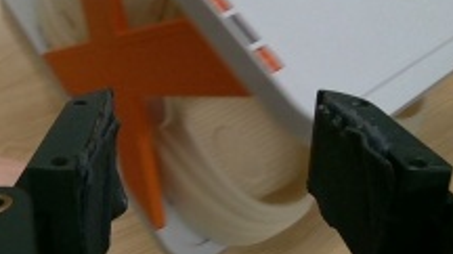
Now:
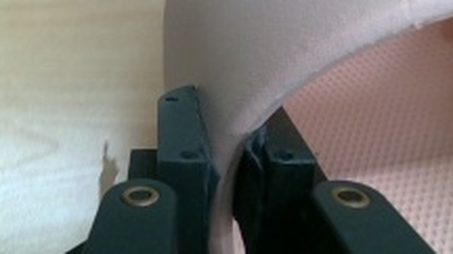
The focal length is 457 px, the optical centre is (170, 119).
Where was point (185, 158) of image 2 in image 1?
on the gripper
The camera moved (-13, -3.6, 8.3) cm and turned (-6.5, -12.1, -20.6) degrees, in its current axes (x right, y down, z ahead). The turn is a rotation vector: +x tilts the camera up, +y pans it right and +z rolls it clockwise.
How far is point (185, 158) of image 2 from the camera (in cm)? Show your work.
In image 1: it moves with the camera, so can't triangulate
Estimated depth ≈ 8.1 cm
